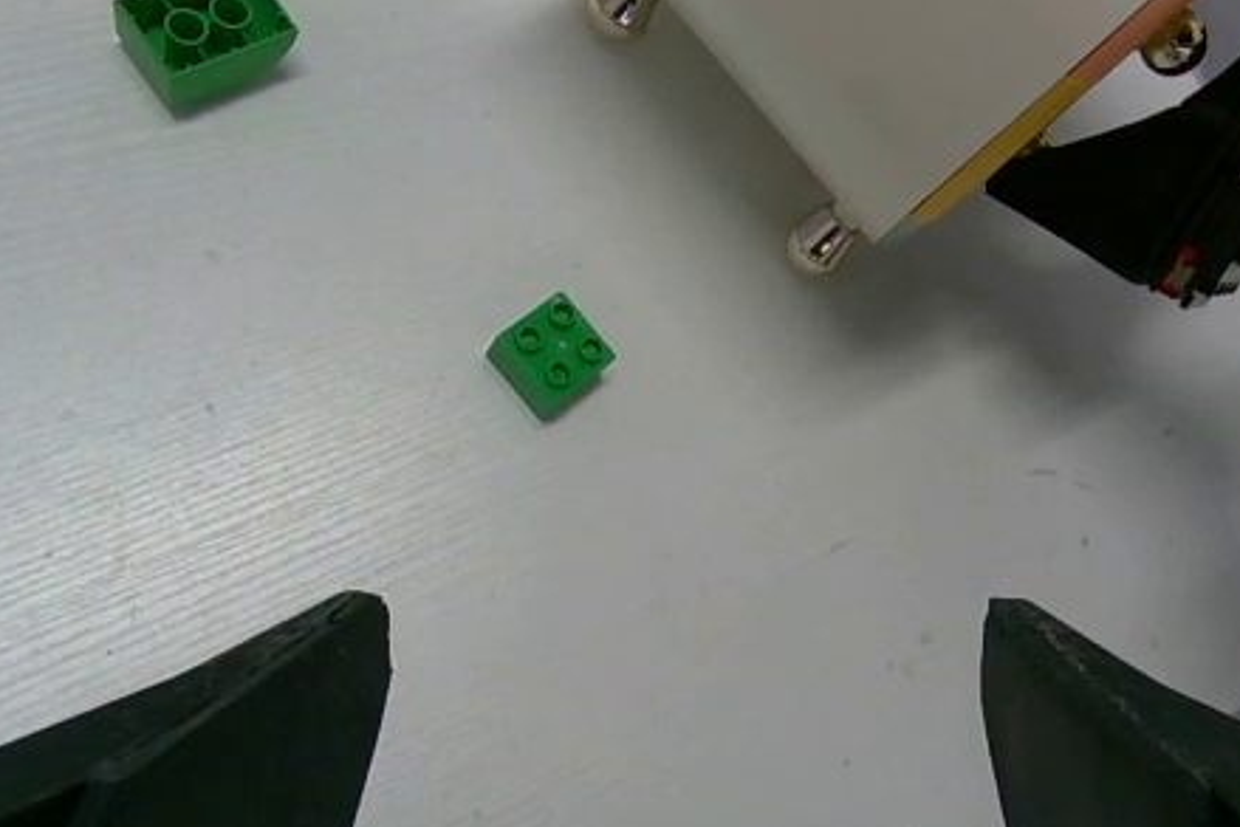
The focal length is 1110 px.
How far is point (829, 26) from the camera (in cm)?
33.8
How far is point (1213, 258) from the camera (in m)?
0.395
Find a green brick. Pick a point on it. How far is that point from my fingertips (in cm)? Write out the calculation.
Where the fingertips would meet: at (678, 621), depth ≈ 14.9 cm
Green brick: at (204, 32), depth ≈ 36.5 cm
Forward = object depth − fingertip depth = 36.5 − 14.9 = 21.6 cm
Right of the fingertips ≈ -16.5 cm
Down from the fingertips ≈ -17.1 cm
Straight-line distance = √(forward² + right² + down²) = √(21.6² + (-16.5)² + (-17.1)²) = 32.1 cm
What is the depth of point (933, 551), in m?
0.463
